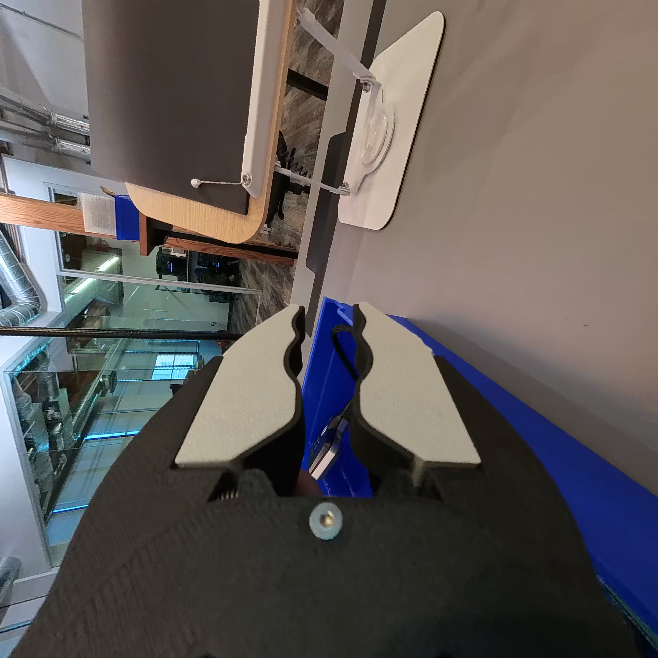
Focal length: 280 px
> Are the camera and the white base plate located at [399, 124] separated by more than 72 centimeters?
No
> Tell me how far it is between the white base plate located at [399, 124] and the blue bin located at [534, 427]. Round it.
36 centimeters
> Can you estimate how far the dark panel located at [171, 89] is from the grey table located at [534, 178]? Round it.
40 centimeters
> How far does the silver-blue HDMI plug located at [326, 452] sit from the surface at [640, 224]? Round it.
28 centimeters
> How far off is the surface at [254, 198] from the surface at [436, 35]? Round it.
26 centimeters
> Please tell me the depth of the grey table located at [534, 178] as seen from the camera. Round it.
20 centimeters
